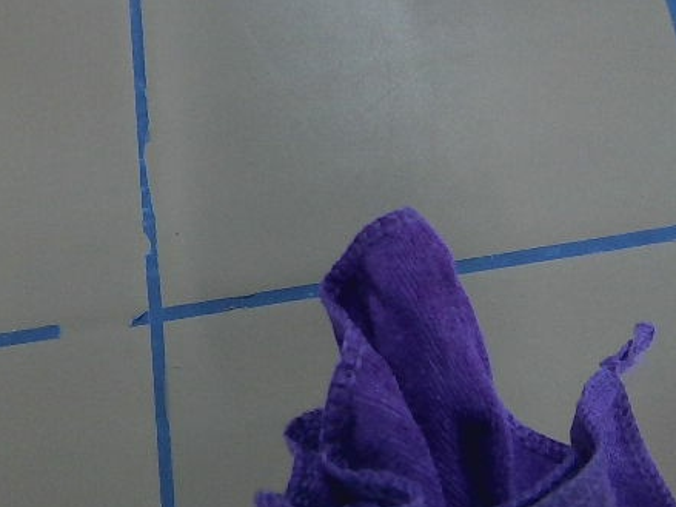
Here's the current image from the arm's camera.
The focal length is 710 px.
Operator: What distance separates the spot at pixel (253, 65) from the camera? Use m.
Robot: 0.548
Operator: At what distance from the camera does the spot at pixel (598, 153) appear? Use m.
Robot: 0.509
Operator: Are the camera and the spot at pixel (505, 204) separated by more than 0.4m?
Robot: yes
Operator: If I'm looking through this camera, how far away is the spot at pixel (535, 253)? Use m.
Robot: 0.499
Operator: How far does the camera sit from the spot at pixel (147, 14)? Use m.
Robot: 0.565
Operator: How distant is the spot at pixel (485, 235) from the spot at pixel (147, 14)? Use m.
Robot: 0.321
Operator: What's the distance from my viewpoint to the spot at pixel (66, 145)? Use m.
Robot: 0.549
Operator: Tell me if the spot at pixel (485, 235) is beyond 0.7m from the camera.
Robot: no
